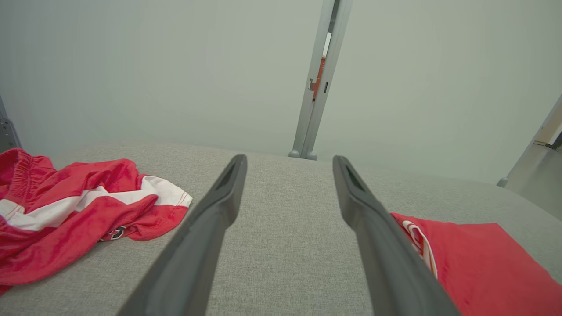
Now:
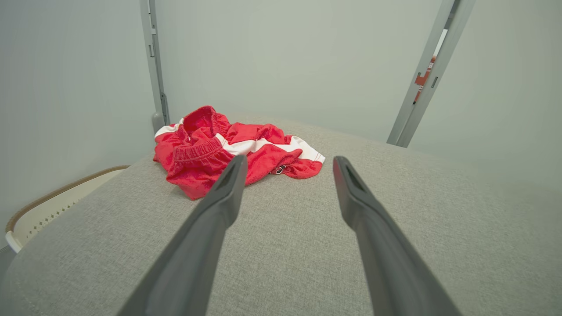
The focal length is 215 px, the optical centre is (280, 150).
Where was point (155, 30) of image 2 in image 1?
out of view
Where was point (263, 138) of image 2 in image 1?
[100, 187]
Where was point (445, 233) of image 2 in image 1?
[326, 273]
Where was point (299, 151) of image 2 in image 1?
[151, 198]
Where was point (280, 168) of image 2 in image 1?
[117, 231]
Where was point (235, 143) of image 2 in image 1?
[38, 209]
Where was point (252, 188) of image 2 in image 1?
[66, 275]
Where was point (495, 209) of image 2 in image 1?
hidden
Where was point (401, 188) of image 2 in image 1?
[283, 220]
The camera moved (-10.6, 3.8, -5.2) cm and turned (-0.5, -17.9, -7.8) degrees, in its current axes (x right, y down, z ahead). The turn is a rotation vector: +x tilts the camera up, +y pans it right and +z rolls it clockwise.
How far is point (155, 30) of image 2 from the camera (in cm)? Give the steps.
Same point in image 1: out of view, so can't triangulate
Depth by eye ~ 81.3 cm
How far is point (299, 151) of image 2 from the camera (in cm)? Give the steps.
Same point in image 1: (151, 198)
Lens distortion: small
Corrected for the turn = (151, 198) rotated by (0.5, 17.9, 7.8) degrees = (226, 179)
Parallax in x = 226 - 299 = -73 px
Pixels from centre = 226 - 280 = -54 px
Depth = (focal length * move right - pixels from centre * move ahead) / parallax = (215 * (-10.6) - (-54) * (-5.2)) / (-73) = (-2279 - 280.8) / (-73) = -2559.8 / (-73) = 35.1 cm
